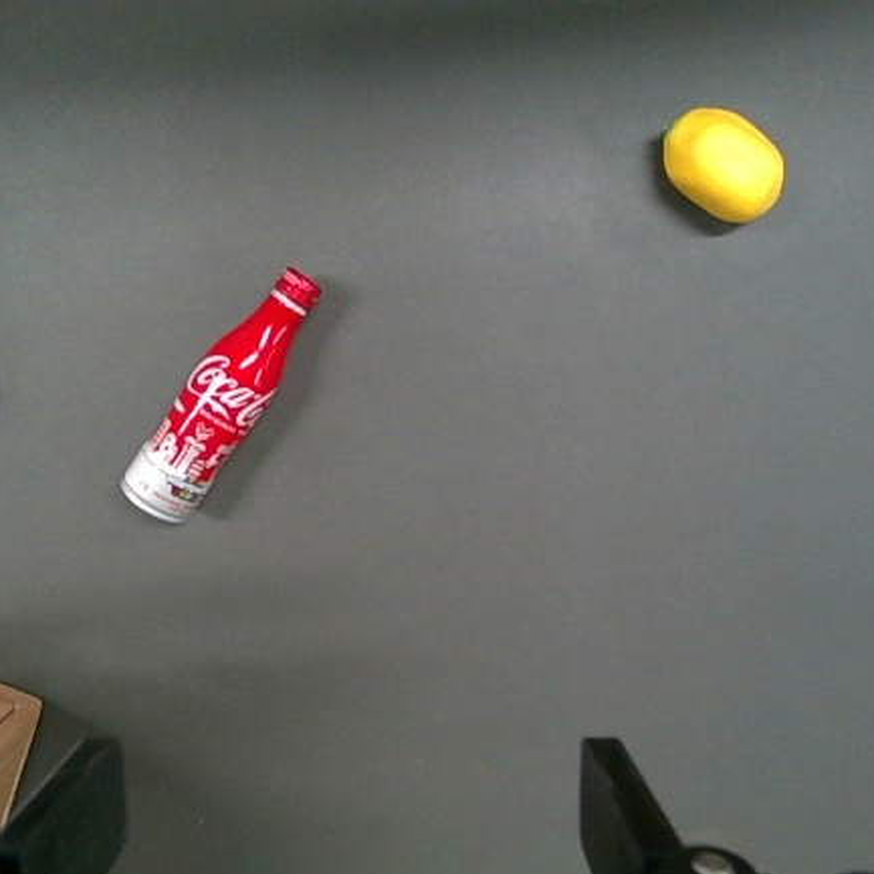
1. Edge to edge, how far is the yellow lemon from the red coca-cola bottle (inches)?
9 inches.
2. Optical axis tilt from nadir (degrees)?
8°.
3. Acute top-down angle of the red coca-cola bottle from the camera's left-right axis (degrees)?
53°.
